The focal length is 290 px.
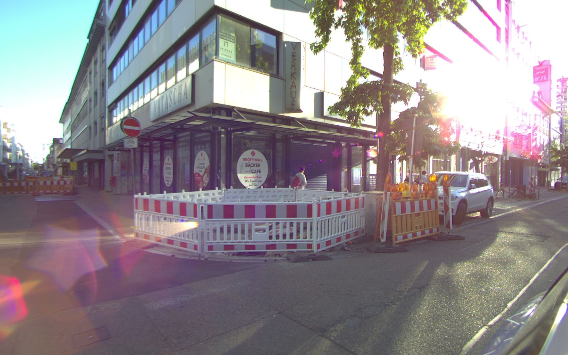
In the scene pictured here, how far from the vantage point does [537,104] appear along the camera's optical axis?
4034cm

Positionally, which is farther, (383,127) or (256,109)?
(256,109)

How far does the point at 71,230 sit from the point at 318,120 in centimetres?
933

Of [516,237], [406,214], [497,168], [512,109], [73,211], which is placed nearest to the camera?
[406,214]

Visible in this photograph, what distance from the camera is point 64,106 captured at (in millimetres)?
55951

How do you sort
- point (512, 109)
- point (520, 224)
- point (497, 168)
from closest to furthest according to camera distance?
point (520, 224) → point (497, 168) → point (512, 109)

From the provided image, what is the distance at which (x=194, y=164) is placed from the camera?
11.6 m

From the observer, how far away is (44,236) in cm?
721

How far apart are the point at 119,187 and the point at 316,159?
14407 millimetres

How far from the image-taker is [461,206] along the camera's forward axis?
31.8ft

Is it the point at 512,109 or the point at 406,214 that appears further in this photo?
the point at 512,109

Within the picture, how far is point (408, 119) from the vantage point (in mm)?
7446

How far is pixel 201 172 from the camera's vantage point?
11065 millimetres

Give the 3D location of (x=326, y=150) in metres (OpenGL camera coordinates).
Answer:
(2.15, 1.06, -13.58)

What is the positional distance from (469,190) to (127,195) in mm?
18911

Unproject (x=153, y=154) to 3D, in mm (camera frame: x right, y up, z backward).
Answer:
(-6883, 1005, -15981)

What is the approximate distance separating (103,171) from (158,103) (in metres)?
17.6

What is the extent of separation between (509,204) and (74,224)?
19923 mm

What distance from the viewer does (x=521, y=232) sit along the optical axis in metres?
8.07

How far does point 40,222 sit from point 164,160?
558 centimetres

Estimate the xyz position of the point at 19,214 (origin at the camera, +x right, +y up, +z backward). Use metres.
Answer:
(-10.27, -1.51, -11.57)

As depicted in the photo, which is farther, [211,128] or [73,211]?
[73,211]

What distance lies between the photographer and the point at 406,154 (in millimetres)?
7806
